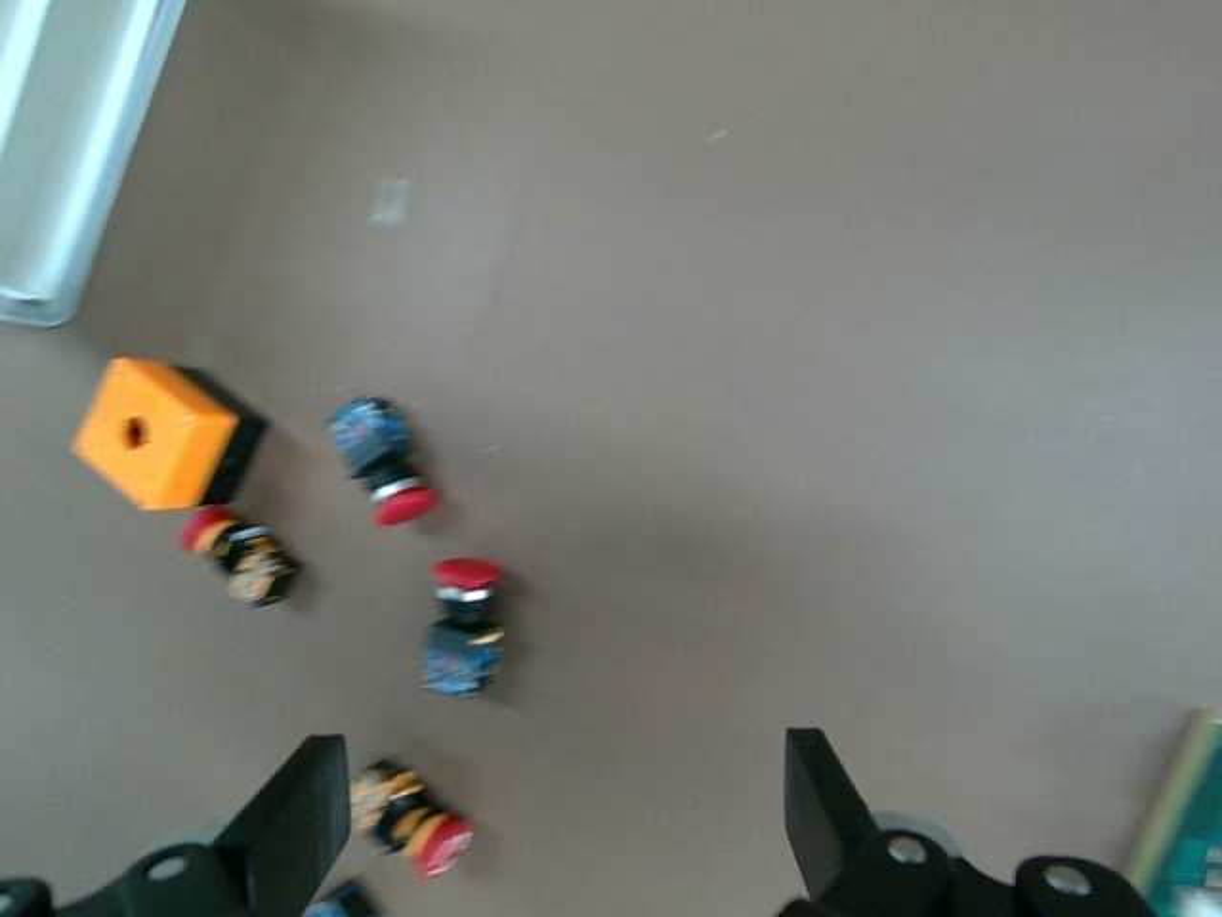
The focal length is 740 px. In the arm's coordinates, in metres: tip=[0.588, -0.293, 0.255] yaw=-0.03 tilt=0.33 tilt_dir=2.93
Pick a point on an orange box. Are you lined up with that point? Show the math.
Orange box: pixel (172, 440)
Going straight down, the gripper lands at: (749, 562)
Offset right in the image ≈ -0.350 m
Offset up in the image ≈ 0.076 m
Image right, in the arm's axes = (cos(yaw), sin(yaw)) = (cos(-0.03), sin(-0.03)) = (1.000, -0.030)
Image up, in the arm's axes = (-sin(yaw), cos(yaw)) = (0.030, 1.000)
Move = offset right * image right + offset up * image up = -0.350 * (1.000, -0.030) + 0.076 * (0.030, 1.000) = (-0.348, 0.086) m
Goal = tip + move = (0.588, -0.293) + (-0.348, 0.086) = (0.240, -0.207) m
Distance to move = sqrt((-0.348)^2 + 0.086^2) = 0.358 m
Lined up (within 0.02 m)? 0.358 >= 0.02, so no
